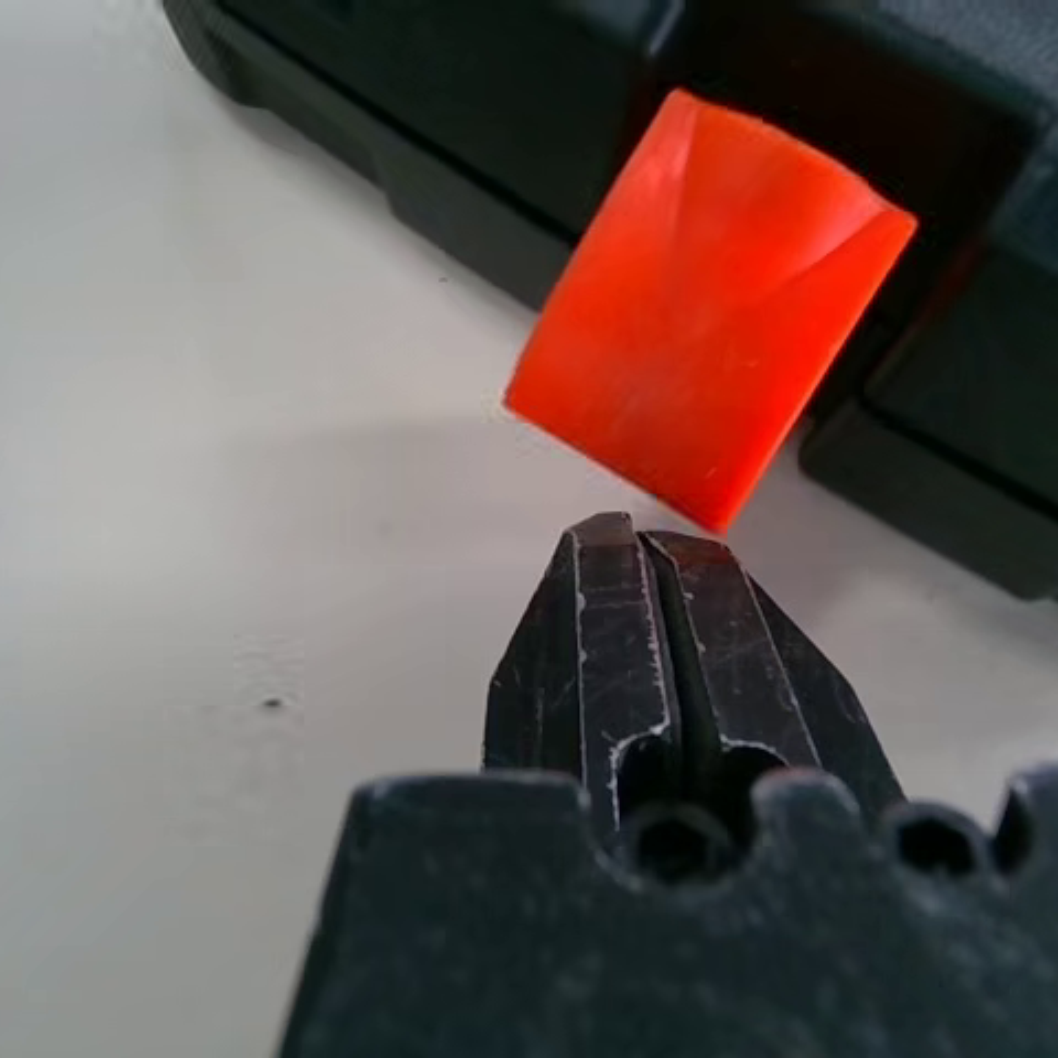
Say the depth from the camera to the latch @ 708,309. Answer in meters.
0.078
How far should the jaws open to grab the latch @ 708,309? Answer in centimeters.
2.6
